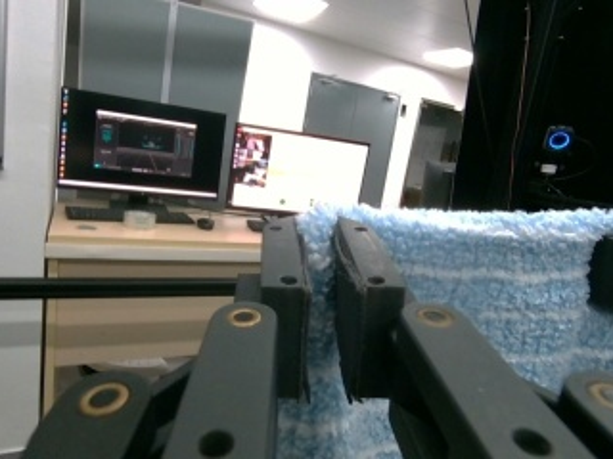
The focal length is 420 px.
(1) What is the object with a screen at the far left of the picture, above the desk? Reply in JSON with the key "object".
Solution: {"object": "computer monitor"}
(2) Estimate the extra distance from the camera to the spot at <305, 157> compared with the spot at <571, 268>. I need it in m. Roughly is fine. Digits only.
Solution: 1.6
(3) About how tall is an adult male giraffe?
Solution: An adult male giraffe is usually about 5 to 5.5 metres tall.
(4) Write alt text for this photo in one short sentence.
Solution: A robot gripper holds the edge of a fluffy blue towel in an office with a desk behind it.
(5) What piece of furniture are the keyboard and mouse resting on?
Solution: On the desk
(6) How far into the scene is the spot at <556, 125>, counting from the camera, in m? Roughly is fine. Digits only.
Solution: 1.4
